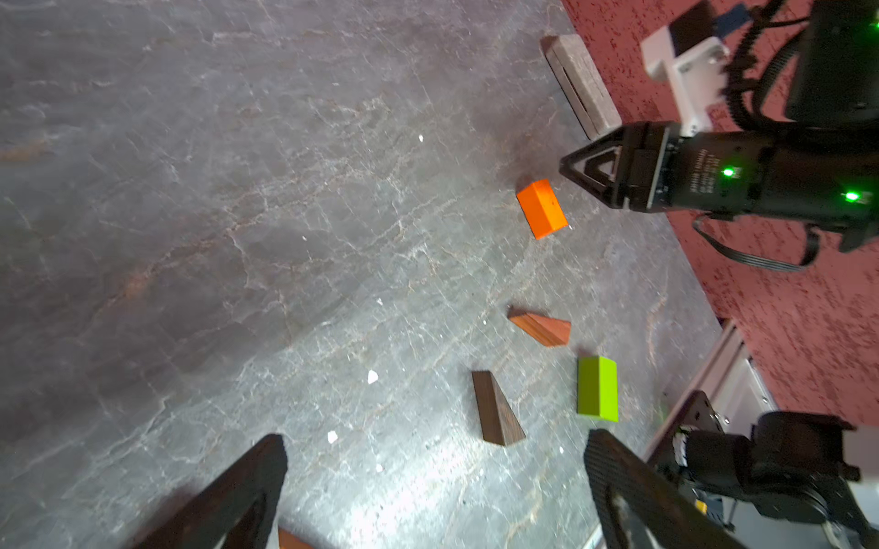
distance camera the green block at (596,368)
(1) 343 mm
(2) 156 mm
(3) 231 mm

1

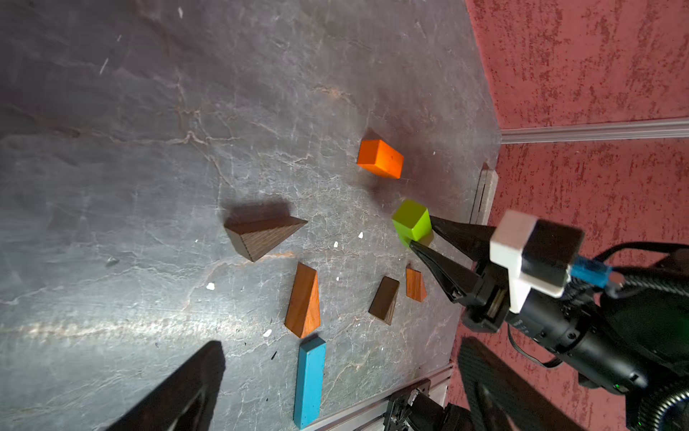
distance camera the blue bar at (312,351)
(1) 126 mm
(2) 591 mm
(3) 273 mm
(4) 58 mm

3

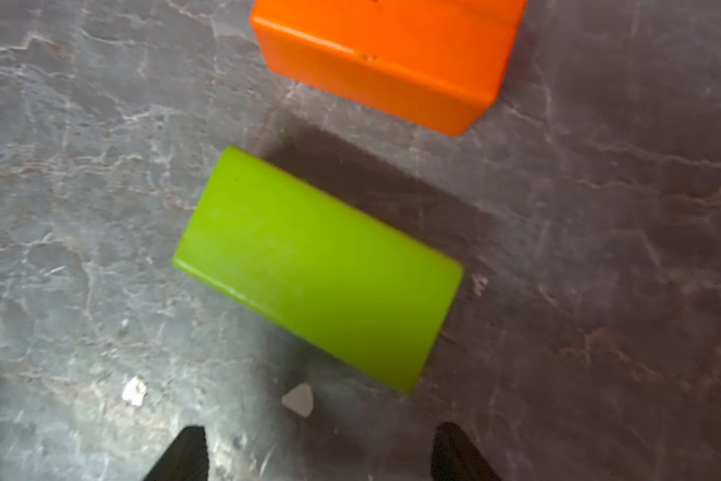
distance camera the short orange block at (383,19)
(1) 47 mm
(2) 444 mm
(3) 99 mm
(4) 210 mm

3

